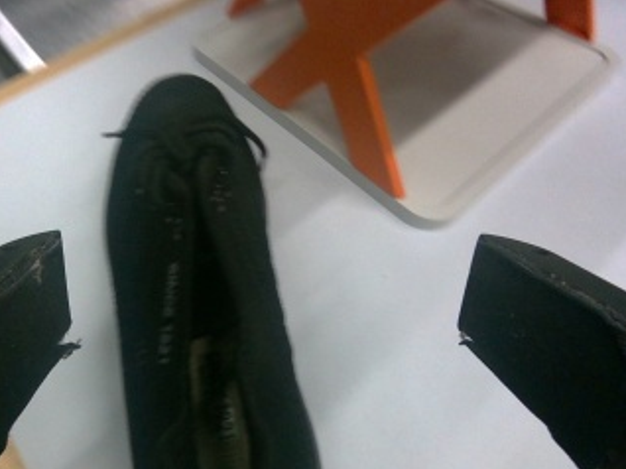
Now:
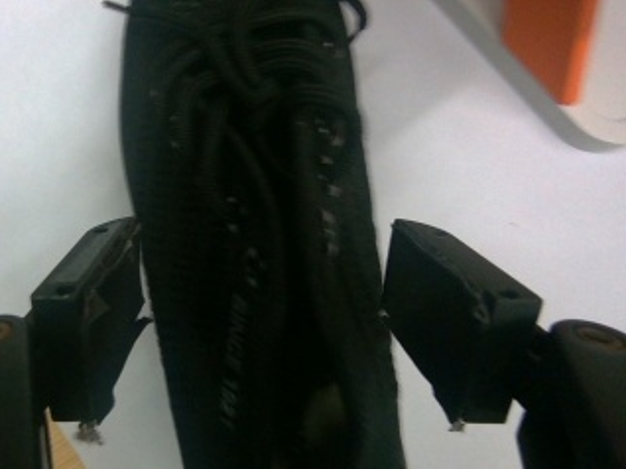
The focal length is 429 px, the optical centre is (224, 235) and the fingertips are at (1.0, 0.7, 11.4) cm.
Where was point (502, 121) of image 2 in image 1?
[364, 213]
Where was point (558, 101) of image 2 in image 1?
[393, 196]
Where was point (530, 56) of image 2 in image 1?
[369, 170]
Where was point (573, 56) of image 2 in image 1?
[388, 165]
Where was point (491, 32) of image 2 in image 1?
[346, 162]
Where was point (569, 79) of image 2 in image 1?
[393, 180]
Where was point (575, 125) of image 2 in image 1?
[410, 211]
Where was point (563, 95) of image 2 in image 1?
[394, 191]
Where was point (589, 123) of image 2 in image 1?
[418, 209]
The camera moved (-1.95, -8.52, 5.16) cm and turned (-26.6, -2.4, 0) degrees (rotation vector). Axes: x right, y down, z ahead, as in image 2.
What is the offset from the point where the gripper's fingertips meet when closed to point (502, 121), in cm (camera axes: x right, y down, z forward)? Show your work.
Same point in image 1: (364, 213)
Lens distortion: small
With the camera's turn undone = (364, 213) rotated by (26.6, 2.4, 0) degrees = (407, -10)
Disparity in y = -10 − 121 = -131 px
Pixels from centre = -10 − 235 = -245 px
Depth = (focal length × move down − pixels from centre × move ahead) / disparity = (429 × (-8.52) − (-245) × 5.16) / (-131) = (-3655.08 − (-1264.2)) / (-131) = -2390.88 / (-131) = 18.3 cm
Right of the camera = (x − centre x) × depth / focal length = (502 − 224) × 18.3 / 429 = 11.9 cm
Down from the camera = (y − centre y) × depth / focal length = (121 − 235) × 18.3 / 429 = -4.9 cm
From the fingertips = (right, down, depth) − fingertips = (11.9, -4.9, 18.3) − (1.0, 0.7, 11.4) = (10.9, -5.6, 6.9) cm
Between the fingers? no
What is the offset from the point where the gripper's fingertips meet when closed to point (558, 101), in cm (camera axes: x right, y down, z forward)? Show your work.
Same point in image 1: (393, 196)
Lens distortion: small
With the camera's turn undone = (393, 196) rotated by (26.6, 2.4, 0) degrees = (446, -34)
Disparity in y = -34 − 101 = -135 px
Pixels from centre = -34 − 235 = -269 px
Depth = (focal length × move down − pixels from centre × move ahead) / disparity = (429 × (-8.52) − (-269) × 5.16) / (-135) = (-3655.08 − (-1388.04)) / (-135) = -2267.04 / (-135) = 16.8 cm
Right of the camera = (x − centre x) × depth / focal length = (558 − 224) × 16.8 / 429 = 13.1 cm
Down from the camera = (y − centre y) × depth / focal length = (101 − 235) × 16.8 / 429 = -5.2 cm
From the fingertips = (right, down, depth) − fingertips = (13.1, -5.2, 16.8) − (1.0, 0.7, 11.4) = (12.1, -5.9, 5.4) cm
Between the fingers? no
